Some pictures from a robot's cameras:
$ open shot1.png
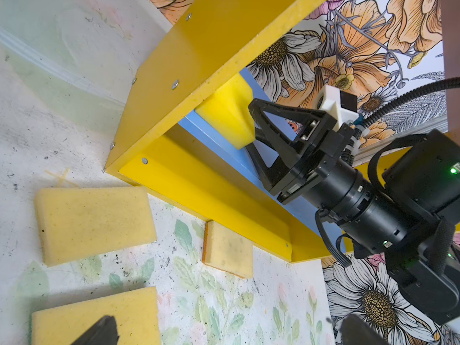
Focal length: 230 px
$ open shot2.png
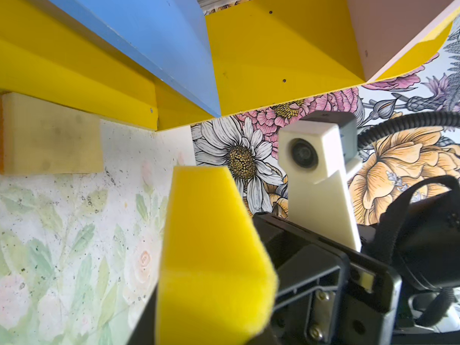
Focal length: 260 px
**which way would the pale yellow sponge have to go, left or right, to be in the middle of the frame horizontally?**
Right.

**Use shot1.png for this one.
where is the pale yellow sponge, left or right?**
Left.

